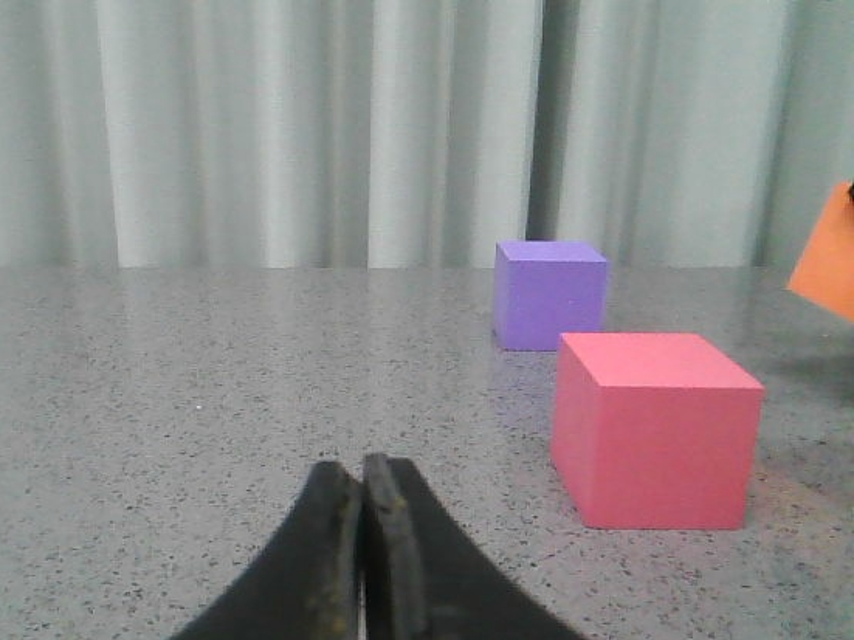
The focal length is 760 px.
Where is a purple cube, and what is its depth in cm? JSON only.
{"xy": [549, 293], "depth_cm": 47.7}
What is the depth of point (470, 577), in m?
0.079
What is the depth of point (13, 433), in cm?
37.6
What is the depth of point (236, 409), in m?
0.402
